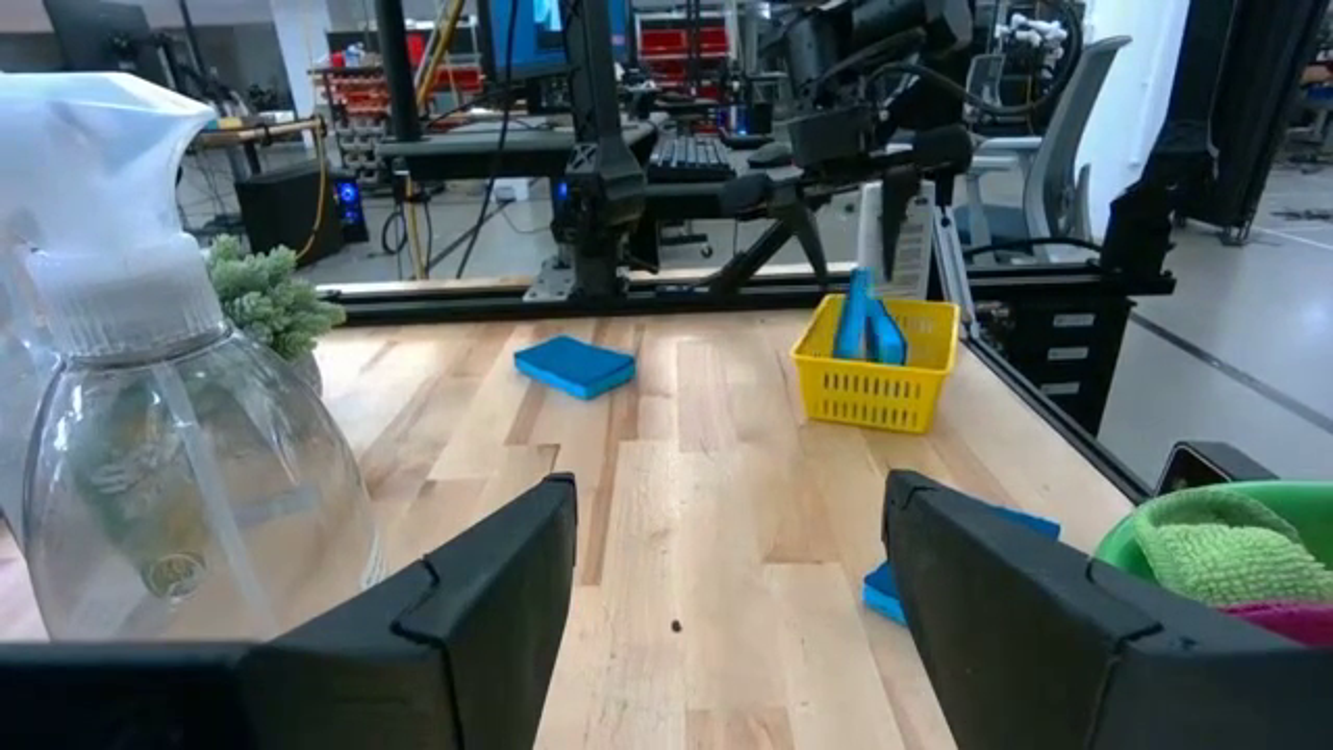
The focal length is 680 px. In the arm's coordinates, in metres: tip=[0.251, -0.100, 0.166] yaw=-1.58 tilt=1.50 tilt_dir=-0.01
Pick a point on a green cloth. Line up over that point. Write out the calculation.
Green cloth: pixel (1229, 555)
Spot straight below the gripper: below the image
Offset right in the image ≈ 0.113 m
Offset up in the image ≈ 0.027 m
Image right, in the arm's axes = (cos(yaw), sin(yaw)) = (cos(-1.58), sin(-1.58)) = (-0.009, -1.000)
Image up, in the arm's axes = (-sin(yaw), cos(yaw)) = (1.000, -0.009)
Move = offset right × image right + offset up × image up = 0.113 × (-0.009, -1.000) + 0.027 × (1.000, -0.009) = (0.026, -0.113) m
Target = tip + move = (0.251, -0.100) + (0.026, -0.113) = (0.277, -0.213) m
Length of the move = √(0.026² + (-0.113)²) = 0.116 m
Already lined up (within 0.02 m)? 0.116 ≥ 0.02, so no
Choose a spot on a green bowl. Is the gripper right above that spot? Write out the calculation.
Green bowl: pixel (1298, 501)
Spot straight below the gripper: below the image
Offset right in the image ≈ 0.169 m
Offset up in the image ≈ 0.071 m
Image right, in the arm's axes = (cos(yaw), sin(yaw)) = (cos(-1.58), sin(-1.58)) = (-0.009, -1.000)
Image up, in the arm's axes = (-sin(yaw), cos(yaw)) = (1.000, -0.009)
Move = offset right × image right + offset up × image up = 0.169 × (-0.009, -1.000) + 0.071 × (1.000, -0.009) = (0.069, -0.170) m
Target = tip + move = (0.251, -0.100) + (0.069, -0.170) = (0.320, -0.270) m
Length of the move = √(0.069² + (-0.170)²) = 0.183 m
Lined up (within 0.02 m)? 0.183 ≥ 0.02, so no
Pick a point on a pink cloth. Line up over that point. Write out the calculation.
Pink cloth: pixel (1298, 621)
Spot straight below the gripper: below the image
Offset right in the image ≈ 0.118 m
Offset up in the image ≈ 0.013 m
Image right, in the arm's axes = (cos(yaw), sin(yaw)) = (cos(-1.58), sin(-1.58)) = (-0.009, -1.000)
Image up, in the arm's axes = (-sin(yaw), cos(yaw)) = (1.000, -0.009)
Move = offset right × image right + offset up × image up = 0.118 × (-0.009, -1.000) + 0.013 × (1.000, -0.009) = (0.012, -0.118) m
Target = tip + move = (0.251, -0.100) + (0.012, -0.118) = (0.263, -0.218) m
Length of the move = √(0.012² + (-0.118)²) = 0.119 m
Already lined up (within 0.02 m)? 0.119 ≥ 0.02, so no
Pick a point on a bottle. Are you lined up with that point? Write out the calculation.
Bottle: pixel (200, 538)
Spot straight below the gripper: below the image
Offset right in the image ≈ -0.127 m
Offset up in the image ≈ 0.042 m
Image right, in the arm's axes = (cos(yaw), sin(yaw)) = (cos(-1.58), sin(-1.58)) = (-0.009, -1.000)
Image up, in the arm's axes = (-sin(yaw), cos(yaw)) = (1.000, -0.009)
Move = offset right × image right + offset up × image up = -0.127 × (-0.009, -1.000) + 0.042 × (1.000, -0.009) = (0.043, 0.127) m
Target = tip + move = (0.251, -0.100) + (0.043, 0.127) = (0.294, 0.027) m
Length of the move = √(0.043² + 0.127²) = 0.134 m
Lined up (within 0.02 m)? 0.134 ≥ 0.02, so no
